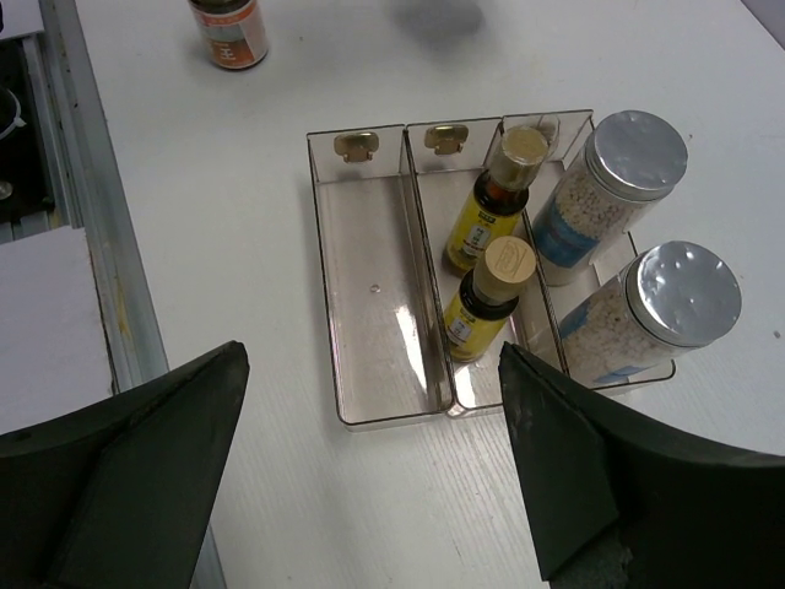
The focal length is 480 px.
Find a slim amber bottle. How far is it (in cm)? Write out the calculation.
Pixel: (494, 205)
Edge pixels: (474, 188), (520, 211)
Size in the image = √((520 − 474)² + (211 − 188)²) = 51 px
True size ≈ 3.4 cm
Depth = focal length × true size / size in the image = 480 × 3.4 / 51 = 32.0 cm
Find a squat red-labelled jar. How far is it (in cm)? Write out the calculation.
Pixel: (229, 23)
Edge pixels: (203, 37), (263, 23)
Size in the image = √((263 − 203)² + (37 − 23)²) = 62 px
True size ≈ 5.7 cm
Depth = focal length × true size / size in the image = 480 × 5.7 / 62 = 44.1 cm
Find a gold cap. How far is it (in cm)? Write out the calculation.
Pixel: (505, 266)
Edge pixels: (485, 296), (523, 240)
Size in the image = √((523 − 485)² + (296 − 240)²) = 68 px
True size ≈ 3.6 cm
Depth = focal length × true size / size in the image = 480 × 3.6 / 68 = 25.4 cm
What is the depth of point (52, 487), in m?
0.065
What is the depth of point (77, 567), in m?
0.073
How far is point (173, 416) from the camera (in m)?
0.101
